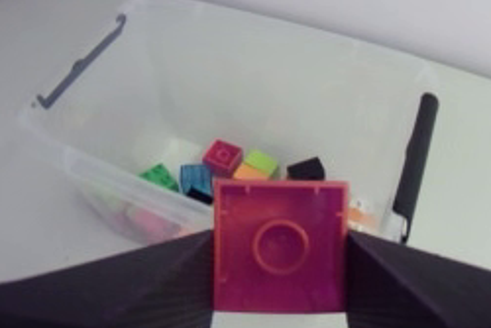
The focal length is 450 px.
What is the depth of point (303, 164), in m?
0.417
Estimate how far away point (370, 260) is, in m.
0.079
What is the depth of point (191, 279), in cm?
7.8
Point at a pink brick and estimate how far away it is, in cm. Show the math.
Pixel: (279, 242)
Edge pixels: (279, 313), (282, 181)
Size in pixels = sqrt((282 - 279)^2 + (313 - 181)^2) = 132 px
True size ≈ 3.1 cm
Distance = focal length * true size / size in pixels = 450 * 3.1 / 132 = 10.6 cm
